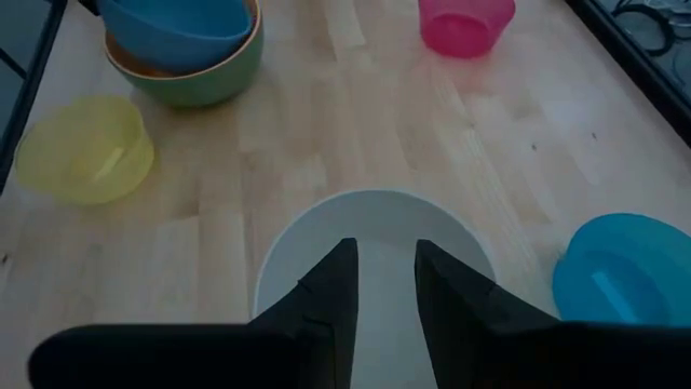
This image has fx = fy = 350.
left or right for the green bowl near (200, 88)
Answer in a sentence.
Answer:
The green bowl near (200, 88) is positioned to the gripper's left.
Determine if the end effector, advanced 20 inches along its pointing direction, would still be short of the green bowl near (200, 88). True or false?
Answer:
false
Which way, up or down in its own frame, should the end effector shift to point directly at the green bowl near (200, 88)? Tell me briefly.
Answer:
Move up.
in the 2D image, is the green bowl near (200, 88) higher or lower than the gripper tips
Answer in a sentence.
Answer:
In the 2D image, the green bowl near (200, 88) appears higher than the gripper tips.
